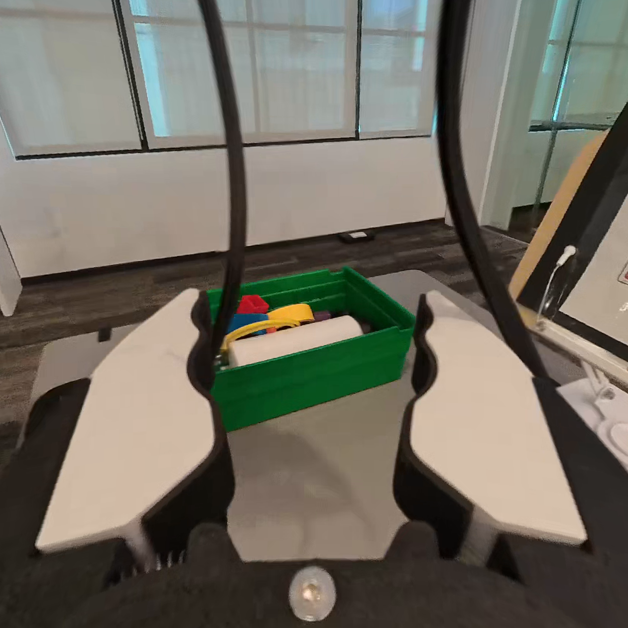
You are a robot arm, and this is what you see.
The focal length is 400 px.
point column 246, row 518 z-depth: 0.40 m
nearest to cam (point column 496, row 212|point column 140, row 20): Point column 140, row 20
range to point column 127, row 156: 2.54 m
